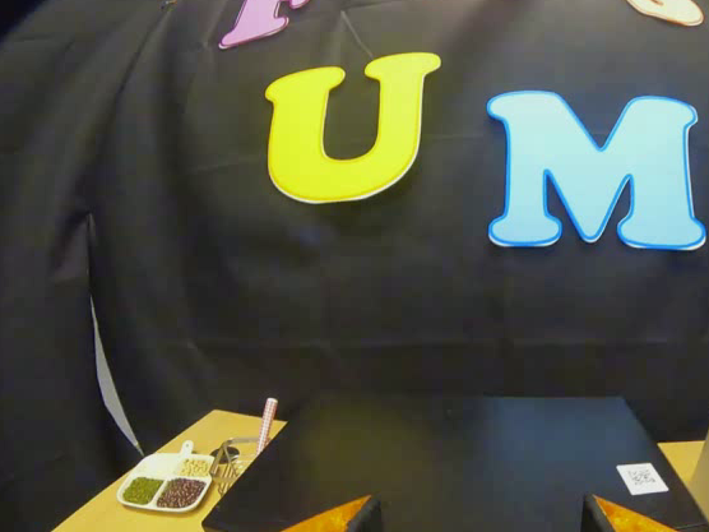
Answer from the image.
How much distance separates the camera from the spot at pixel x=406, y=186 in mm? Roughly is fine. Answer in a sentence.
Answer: Relative to the camera, the spot at pixel x=406, y=186 sits at a depth of 643 mm.
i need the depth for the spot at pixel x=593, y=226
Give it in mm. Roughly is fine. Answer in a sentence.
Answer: The camera sees the spot at pixel x=593, y=226 at a depth of 543 mm.
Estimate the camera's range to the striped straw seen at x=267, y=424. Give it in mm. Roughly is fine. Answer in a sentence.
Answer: The striped straw seen at x=267, y=424 lies at roughly 456 mm from the camera.
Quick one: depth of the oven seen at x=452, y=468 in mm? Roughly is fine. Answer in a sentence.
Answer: The oven seen at x=452, y=468 lies at roughly 245 mm from the camera.
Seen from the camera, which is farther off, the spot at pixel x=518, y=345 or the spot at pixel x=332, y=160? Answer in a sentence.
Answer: Of the spot at pixel x=518, y=345 and the spot at pixel x=332, y=160, the camera is farther from the spot at pixel x=332, y=160.
